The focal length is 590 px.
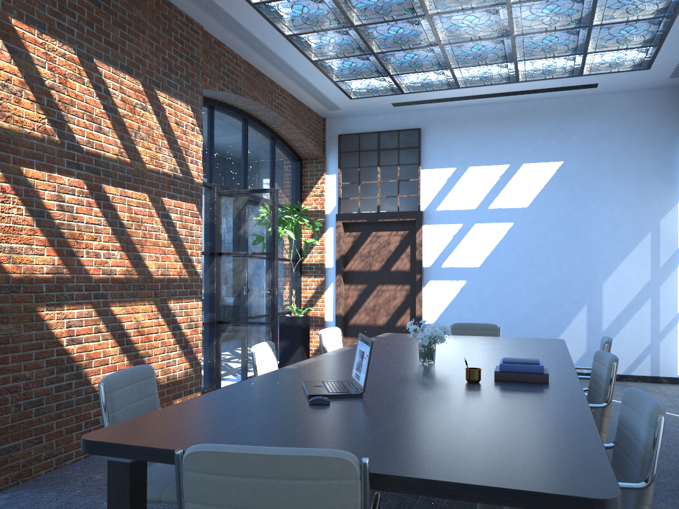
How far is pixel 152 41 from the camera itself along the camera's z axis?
208 inches

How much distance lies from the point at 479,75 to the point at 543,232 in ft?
7.93

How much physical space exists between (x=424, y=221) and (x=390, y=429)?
22.9 ft

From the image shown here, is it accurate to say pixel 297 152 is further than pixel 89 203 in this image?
Yes

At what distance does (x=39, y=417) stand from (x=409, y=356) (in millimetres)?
2674

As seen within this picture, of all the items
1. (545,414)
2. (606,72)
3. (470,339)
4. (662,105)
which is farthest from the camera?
(662,105)

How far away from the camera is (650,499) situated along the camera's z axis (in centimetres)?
215

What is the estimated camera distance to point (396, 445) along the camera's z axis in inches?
80.4

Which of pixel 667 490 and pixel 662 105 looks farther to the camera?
pixel 662 105

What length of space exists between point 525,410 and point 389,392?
2.31 feet

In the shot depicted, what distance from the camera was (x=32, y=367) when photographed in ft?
13.3

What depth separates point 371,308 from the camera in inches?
367

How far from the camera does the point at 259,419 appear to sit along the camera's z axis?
2.42 m

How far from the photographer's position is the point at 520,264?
854 centimetres

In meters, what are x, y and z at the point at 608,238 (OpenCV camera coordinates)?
(3.73, -0.54, 8.15)

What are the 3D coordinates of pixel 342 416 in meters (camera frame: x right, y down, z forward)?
(0.01, 0.58, 2.47)

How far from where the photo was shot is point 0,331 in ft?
12.5

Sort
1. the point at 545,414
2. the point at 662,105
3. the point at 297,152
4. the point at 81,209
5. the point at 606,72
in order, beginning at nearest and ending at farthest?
the point at 545,414, the point at 81,209, the point at 606,72, the point at 662,105, the point at 297,152

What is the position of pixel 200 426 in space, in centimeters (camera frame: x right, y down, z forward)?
(-54, 58, 230)

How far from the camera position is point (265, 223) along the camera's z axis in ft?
22.9

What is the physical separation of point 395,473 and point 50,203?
3.49 metres

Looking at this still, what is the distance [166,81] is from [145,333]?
234 centimetres

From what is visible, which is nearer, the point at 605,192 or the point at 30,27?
the point at 30,27
